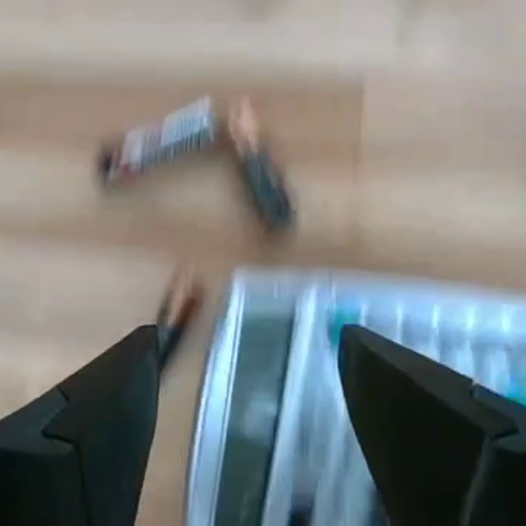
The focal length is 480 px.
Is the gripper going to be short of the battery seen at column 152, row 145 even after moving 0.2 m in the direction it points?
no
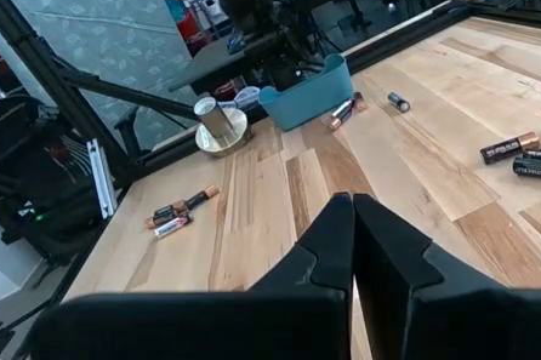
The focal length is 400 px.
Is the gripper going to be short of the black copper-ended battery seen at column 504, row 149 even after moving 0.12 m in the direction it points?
yes
